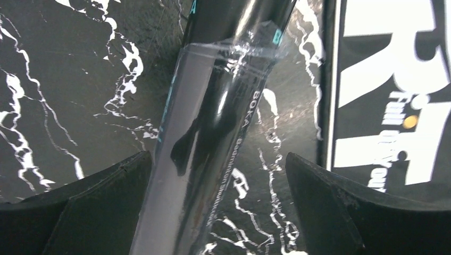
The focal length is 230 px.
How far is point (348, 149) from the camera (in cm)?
21.4
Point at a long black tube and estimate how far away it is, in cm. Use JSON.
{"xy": [221, 74], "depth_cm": 13.6}
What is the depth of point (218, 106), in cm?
14.0
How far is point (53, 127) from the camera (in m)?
0.211
